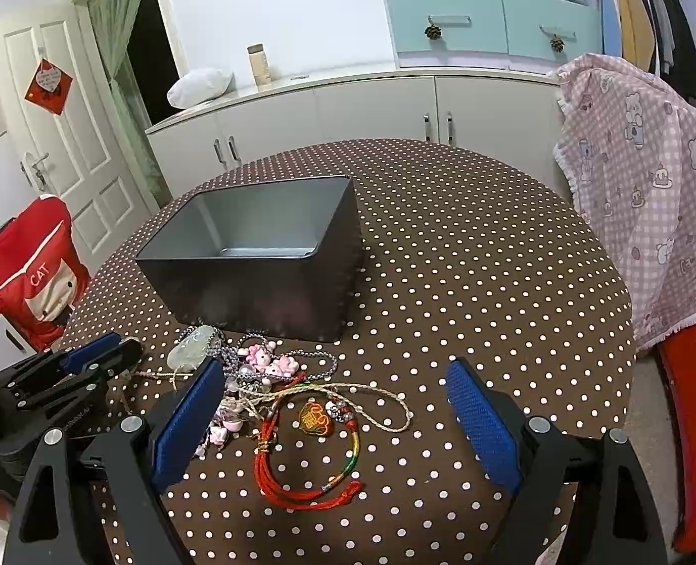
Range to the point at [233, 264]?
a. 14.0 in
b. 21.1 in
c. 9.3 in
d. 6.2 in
d
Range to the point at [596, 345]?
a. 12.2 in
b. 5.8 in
b
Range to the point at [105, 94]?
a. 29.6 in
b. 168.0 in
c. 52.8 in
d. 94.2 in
c
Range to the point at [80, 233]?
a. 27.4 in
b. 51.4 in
b
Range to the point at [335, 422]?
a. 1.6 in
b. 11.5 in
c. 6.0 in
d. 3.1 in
c
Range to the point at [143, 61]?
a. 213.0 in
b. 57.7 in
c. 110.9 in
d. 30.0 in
b
